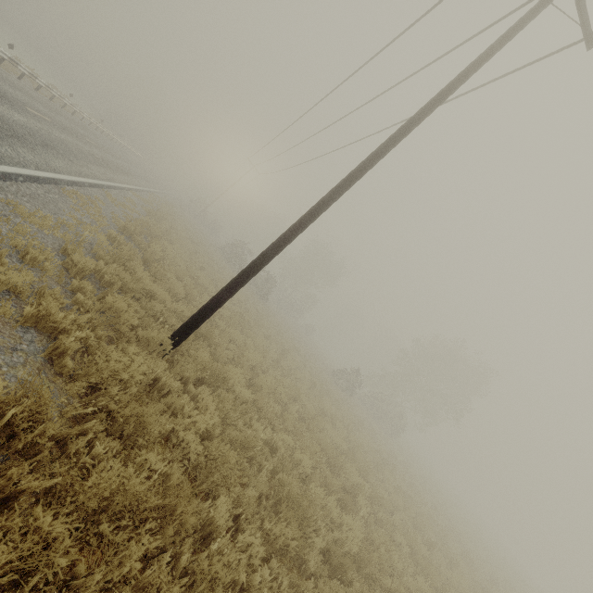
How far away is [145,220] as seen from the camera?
14.5 m

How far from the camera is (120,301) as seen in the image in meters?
5.28

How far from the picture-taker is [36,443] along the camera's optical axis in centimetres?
288

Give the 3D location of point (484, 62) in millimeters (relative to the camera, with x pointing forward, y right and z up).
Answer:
(6301, 3987, 4972)

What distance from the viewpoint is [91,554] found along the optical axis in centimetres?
265

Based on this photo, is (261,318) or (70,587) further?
(261,318)

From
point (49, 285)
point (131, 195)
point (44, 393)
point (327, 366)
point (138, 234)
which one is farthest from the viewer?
point (327, 366)

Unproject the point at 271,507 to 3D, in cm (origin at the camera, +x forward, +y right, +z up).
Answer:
(552, -46, -393)

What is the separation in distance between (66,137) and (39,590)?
18.0 m

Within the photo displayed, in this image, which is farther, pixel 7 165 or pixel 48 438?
pixel 7 165

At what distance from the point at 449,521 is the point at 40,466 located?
24.3m

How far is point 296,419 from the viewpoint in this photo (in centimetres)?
1055

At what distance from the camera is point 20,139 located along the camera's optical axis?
29.1 ft

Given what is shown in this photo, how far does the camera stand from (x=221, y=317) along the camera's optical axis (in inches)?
473

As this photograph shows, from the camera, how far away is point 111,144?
31.2 m

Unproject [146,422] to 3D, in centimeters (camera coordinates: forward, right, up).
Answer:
(390, -197, -165)

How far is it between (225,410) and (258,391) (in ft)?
9.33

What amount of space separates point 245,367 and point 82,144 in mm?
16595

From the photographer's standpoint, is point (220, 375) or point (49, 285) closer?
point (49, 285)

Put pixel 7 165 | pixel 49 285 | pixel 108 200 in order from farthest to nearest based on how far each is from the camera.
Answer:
pixel 108 200 > pixel 7 165 > pixel 49 285

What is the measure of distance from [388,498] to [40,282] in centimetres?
1275

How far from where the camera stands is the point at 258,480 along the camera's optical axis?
5.72m

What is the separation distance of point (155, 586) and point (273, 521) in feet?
7.64
